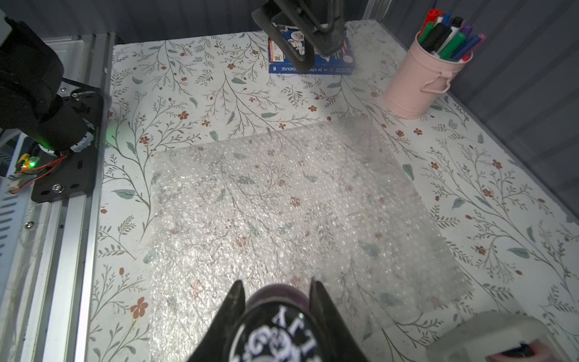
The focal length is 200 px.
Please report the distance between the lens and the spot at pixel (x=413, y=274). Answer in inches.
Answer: roughly 10.8 in
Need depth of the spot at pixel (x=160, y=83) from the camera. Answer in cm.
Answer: roughly 41.0 cm
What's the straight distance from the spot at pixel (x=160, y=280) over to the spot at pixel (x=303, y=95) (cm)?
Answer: roughly 38.2 cm
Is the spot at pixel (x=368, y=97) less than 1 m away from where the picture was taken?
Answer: yes
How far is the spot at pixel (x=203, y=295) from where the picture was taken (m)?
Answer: roughly 0.245 m
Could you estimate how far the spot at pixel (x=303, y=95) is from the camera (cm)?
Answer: roughly 42.6 cm
